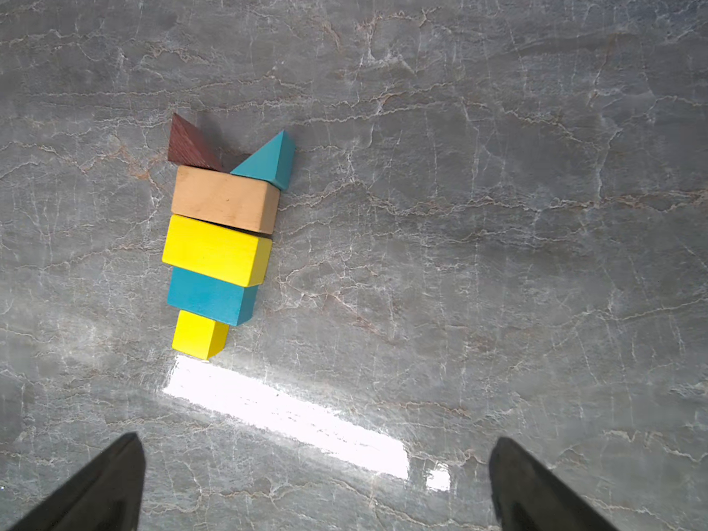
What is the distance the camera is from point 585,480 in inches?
8.88

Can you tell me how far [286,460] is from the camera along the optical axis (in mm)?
234

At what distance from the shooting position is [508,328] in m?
0.226

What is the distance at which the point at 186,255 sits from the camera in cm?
20.5

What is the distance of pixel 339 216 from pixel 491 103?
0.372 feet

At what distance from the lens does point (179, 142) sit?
20.5cm

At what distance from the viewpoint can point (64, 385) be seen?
242 mm

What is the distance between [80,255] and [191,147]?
13.1 cm

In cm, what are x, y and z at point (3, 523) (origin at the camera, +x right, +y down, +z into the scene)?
(-28.3, 19.5, 24.6)

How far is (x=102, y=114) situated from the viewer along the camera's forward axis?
0.239m

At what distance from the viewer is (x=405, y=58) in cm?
22.7

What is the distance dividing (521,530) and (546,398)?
0.515 ft

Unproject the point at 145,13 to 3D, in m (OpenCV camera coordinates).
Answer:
(-0.156, -0.175, 0.236)

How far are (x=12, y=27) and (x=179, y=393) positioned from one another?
11.94 inches

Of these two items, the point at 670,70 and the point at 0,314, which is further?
the point at 0,314
